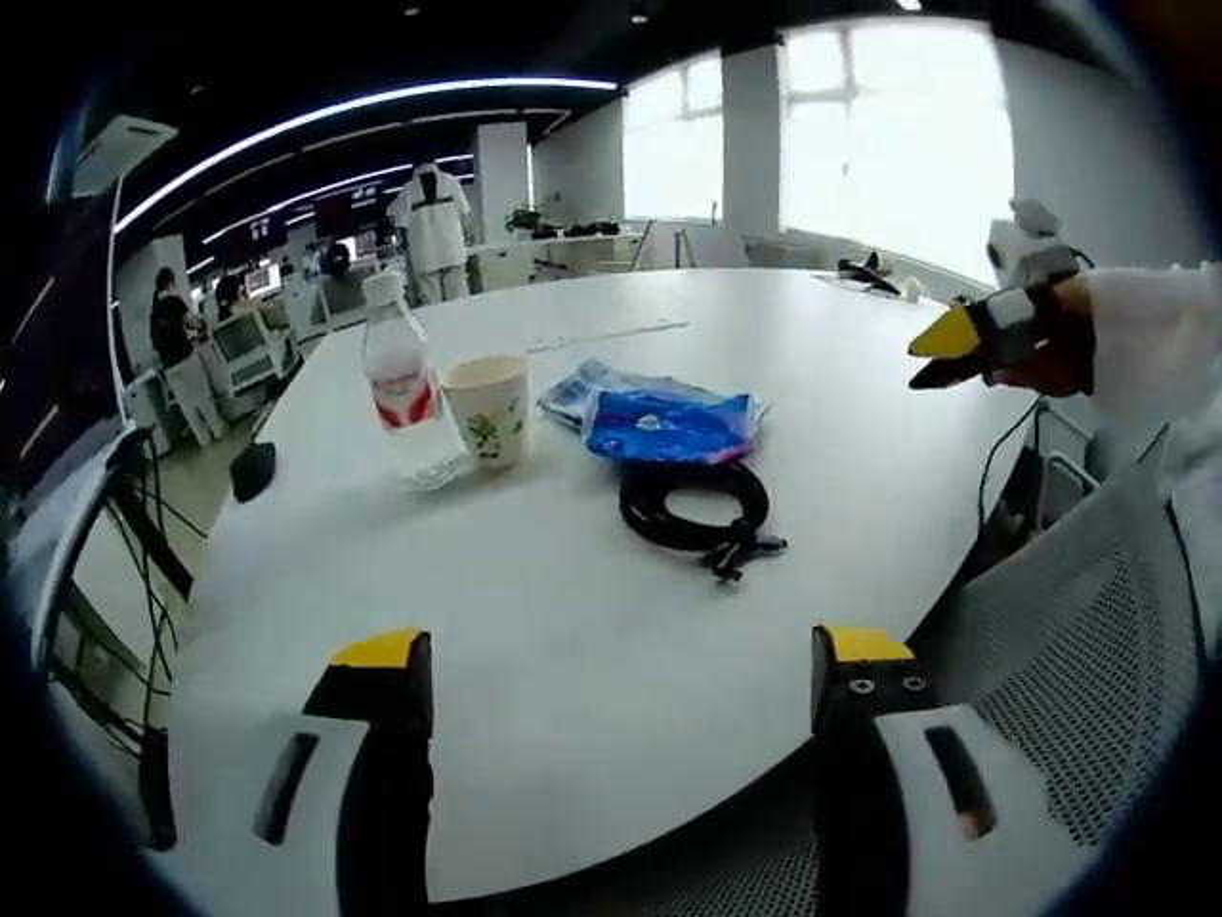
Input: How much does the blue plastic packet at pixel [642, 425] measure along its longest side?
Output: around 13 centimeters
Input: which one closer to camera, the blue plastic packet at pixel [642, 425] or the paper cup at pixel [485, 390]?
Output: the paper cup
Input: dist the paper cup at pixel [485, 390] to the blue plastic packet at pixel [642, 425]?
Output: around 13 centimeters
